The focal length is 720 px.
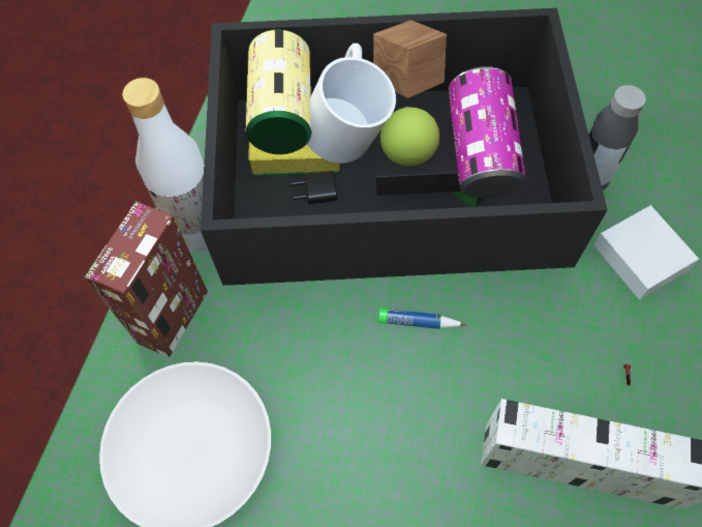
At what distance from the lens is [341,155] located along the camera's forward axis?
2.468ft

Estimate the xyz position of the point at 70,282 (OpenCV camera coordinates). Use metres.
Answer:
(-0.610, 0.040, 1.580)

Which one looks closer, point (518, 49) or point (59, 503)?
point (59, 503)

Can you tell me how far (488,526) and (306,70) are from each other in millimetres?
482

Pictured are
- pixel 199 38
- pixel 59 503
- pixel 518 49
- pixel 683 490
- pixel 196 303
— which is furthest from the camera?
pixel 199 38

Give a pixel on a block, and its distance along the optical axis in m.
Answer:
(410, 57), 0.734 m

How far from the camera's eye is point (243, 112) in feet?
2.880

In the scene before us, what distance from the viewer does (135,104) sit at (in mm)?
597

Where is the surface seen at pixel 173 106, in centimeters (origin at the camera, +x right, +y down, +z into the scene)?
(-44.3, -39.1, 179.5)

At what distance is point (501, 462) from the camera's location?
659 millimetres

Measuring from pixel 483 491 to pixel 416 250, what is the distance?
23.8 centimetres

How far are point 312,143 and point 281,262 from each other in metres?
0.129

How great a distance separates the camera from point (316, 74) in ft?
2.792

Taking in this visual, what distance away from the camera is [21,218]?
5.427 ft

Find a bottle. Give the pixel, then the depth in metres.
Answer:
[615, 130], 0.727 metres

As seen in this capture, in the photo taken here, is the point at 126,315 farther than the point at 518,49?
No

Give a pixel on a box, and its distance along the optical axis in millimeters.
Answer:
[603,455], 600 millimeters

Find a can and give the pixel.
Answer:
(278, 92)

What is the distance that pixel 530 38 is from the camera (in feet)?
2.676

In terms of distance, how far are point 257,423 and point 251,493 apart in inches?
2.60

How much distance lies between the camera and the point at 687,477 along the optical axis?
591 mm
